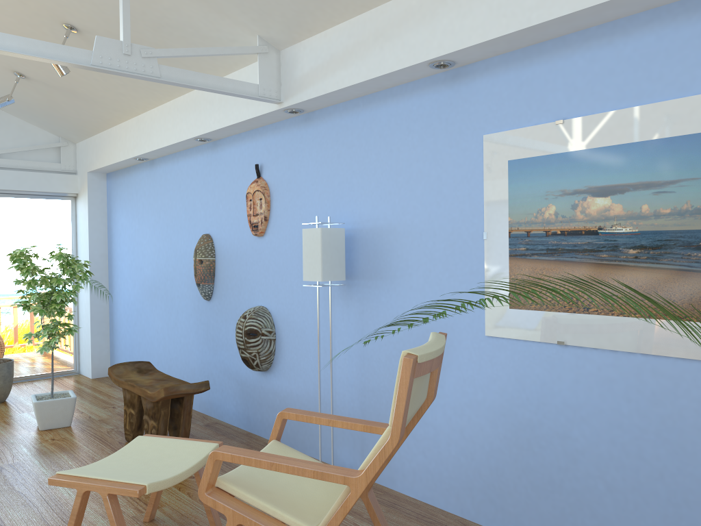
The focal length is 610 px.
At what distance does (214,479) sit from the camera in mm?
2239

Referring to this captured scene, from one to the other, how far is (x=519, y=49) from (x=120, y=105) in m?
3.80

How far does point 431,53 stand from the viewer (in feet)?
9.21

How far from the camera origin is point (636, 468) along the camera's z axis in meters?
2.34

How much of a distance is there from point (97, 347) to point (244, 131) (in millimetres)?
3411

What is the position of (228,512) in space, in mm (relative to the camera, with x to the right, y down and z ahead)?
(-437, 891, 2169)

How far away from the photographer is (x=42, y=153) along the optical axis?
6520 mm

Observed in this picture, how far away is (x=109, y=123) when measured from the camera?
578 cm

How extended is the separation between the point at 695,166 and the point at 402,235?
4.79 ft

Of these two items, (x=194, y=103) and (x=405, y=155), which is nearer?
(x=405, y=155)

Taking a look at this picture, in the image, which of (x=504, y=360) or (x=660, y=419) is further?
(x=504, y=360)

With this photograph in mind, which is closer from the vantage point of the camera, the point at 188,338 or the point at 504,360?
the point at 504,360

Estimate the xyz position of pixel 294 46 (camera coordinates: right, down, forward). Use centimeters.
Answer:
(-33, -129, 361)

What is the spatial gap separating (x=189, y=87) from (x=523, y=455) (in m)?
2.55

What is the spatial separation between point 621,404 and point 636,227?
2.27 feet

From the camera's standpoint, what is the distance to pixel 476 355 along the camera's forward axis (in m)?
2.90

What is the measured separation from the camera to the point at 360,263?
11.5 feet

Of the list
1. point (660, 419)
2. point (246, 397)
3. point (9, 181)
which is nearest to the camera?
point (660, 419)

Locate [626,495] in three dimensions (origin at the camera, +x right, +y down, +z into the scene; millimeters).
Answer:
(1078, 907, 2369)

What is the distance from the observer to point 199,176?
4968 mm

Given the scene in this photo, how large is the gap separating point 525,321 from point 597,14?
1.27 m

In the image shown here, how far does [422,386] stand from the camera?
228 cm

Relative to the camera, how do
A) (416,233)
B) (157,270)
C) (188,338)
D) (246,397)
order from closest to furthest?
1. (416,233)
2. (246,397)
3. (188,338)
4. (157,270)
